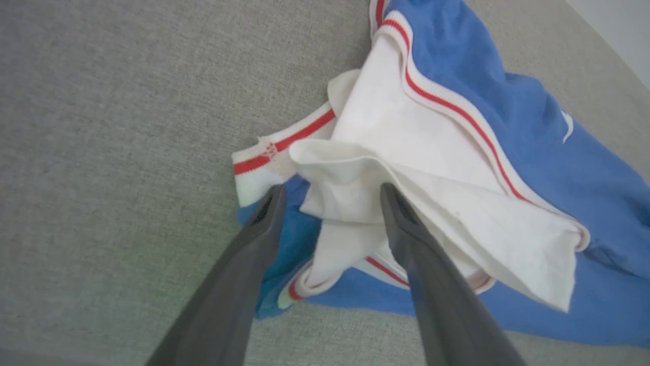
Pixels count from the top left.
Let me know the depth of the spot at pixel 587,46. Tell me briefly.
Looking through the camera, the spot at pixel 587,46 is about 277 millimeters away.
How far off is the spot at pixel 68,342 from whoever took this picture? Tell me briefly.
In camera coordinates, the spot at pixel 68,342 has a depth of 91 millimeters.
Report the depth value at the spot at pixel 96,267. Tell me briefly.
In camera coordinates, the spot at pixel 96,267 has a depth of 94 millimeters.
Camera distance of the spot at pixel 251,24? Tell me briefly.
The spot at pixel 251,24 has a depth from the camera of 122 millimeters.
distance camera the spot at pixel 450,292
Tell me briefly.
From the viewpoint of this photo, the spot at pixel 450,292 is 62 millimeters away.
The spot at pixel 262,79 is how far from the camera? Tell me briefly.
Looking through the camera, the spot at pixel 262,79 is about 119 millimeters away.
